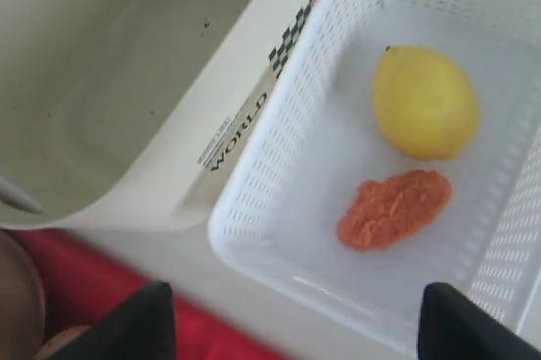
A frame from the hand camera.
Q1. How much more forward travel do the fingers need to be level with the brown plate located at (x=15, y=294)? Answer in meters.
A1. 0.183 m.

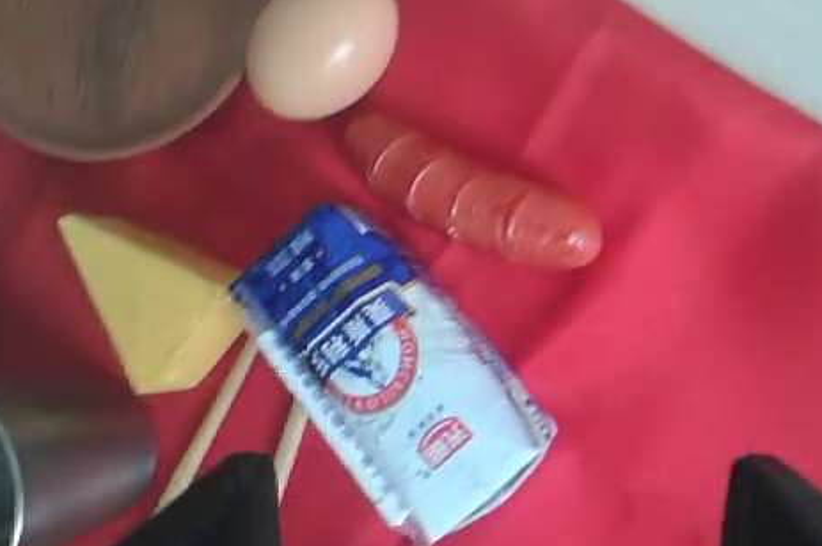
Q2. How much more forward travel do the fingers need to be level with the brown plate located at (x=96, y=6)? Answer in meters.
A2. 0.248 m.

